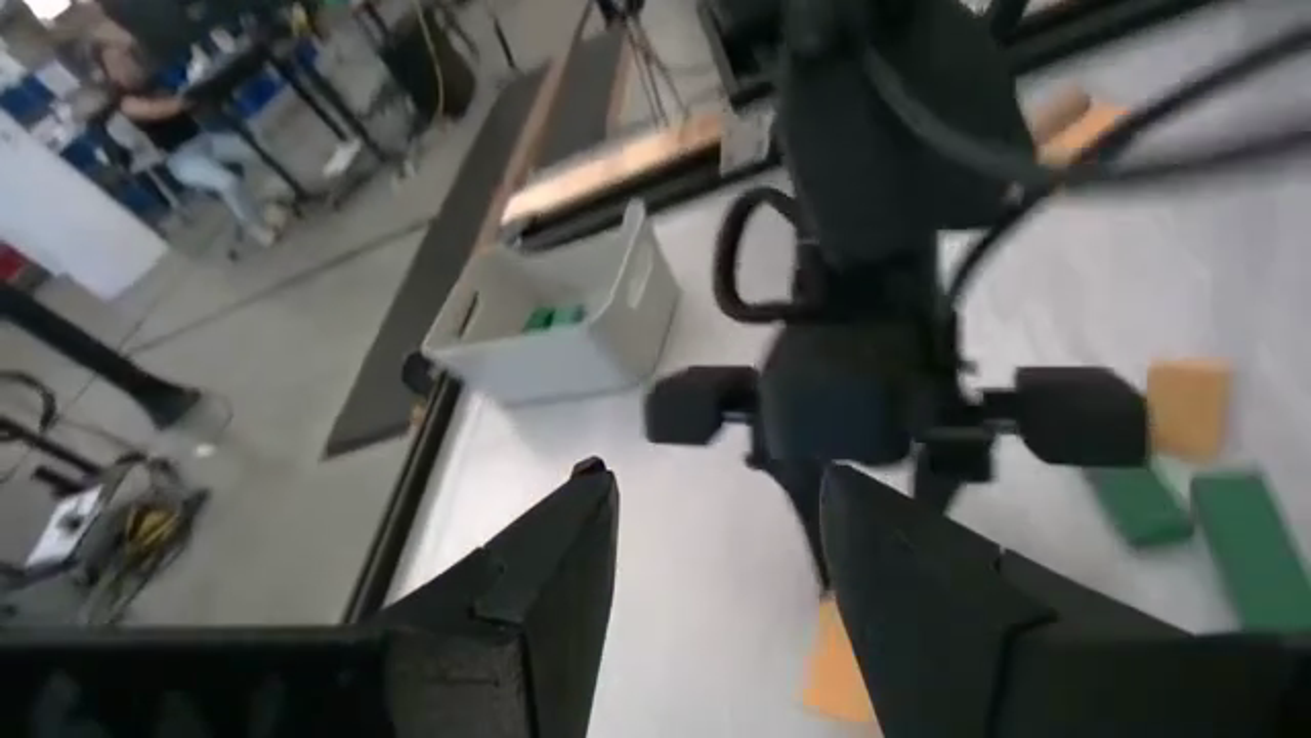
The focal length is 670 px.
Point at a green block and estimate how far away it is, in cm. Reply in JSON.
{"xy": [1144, 511], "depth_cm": 29.1}
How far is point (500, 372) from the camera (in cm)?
54.0
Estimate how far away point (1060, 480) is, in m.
0.329
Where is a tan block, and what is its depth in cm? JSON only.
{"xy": [1191, 382], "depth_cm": 31.3}
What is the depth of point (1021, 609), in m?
0.061
